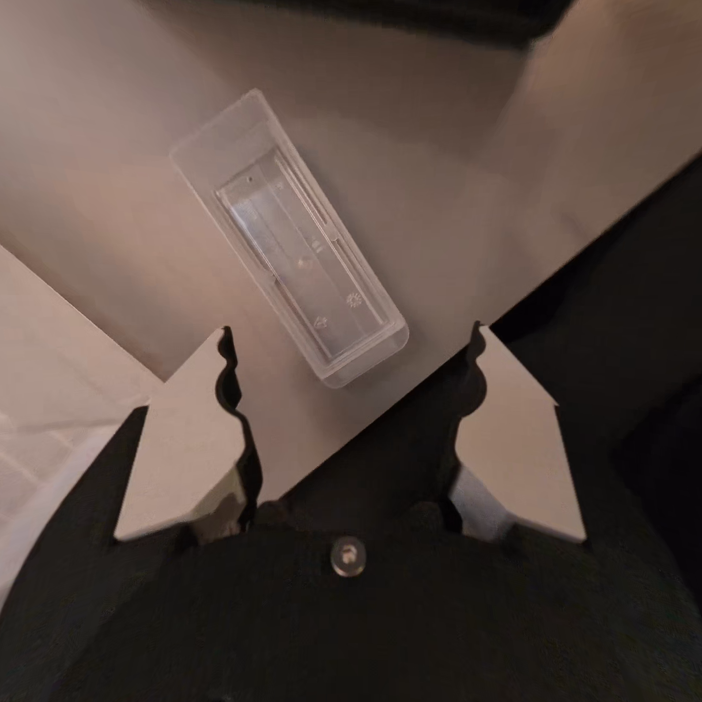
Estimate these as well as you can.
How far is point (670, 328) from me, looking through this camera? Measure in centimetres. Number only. 20.5
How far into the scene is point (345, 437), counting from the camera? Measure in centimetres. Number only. 20.5
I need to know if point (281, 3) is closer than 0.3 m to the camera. yep
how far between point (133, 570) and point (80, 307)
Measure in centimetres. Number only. 20.9
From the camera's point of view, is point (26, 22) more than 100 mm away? yep
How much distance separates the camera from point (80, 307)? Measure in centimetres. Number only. 19.2
